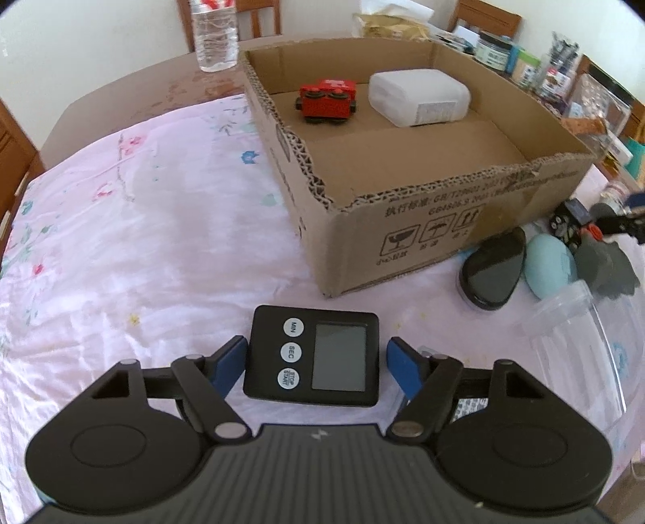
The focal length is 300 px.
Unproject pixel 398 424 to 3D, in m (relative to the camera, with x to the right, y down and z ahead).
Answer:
(0.018, 0.036, 0.061)

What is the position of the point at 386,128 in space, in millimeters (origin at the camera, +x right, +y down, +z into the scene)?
(59, -124, 238)

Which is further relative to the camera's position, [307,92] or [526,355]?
[307,92]

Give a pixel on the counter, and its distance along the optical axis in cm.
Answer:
[141, 225], 19.7 cm

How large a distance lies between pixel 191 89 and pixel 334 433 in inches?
17.16

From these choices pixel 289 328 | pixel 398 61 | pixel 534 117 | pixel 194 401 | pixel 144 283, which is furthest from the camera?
pixel 398 61

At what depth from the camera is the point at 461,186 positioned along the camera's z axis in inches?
4.82

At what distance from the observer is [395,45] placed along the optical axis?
27.2 cm

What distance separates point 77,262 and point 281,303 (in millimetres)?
171

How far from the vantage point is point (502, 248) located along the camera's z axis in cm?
18.4

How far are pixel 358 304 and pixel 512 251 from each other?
0.120m

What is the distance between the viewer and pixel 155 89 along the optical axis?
346mm

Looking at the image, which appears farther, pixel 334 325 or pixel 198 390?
pixel 334 325

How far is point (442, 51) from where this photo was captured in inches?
10.99

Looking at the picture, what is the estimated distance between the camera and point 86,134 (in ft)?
0.967

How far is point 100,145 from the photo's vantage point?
0.259m

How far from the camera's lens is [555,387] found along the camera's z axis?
0.464 ft

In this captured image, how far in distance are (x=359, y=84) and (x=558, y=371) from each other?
1.155ft
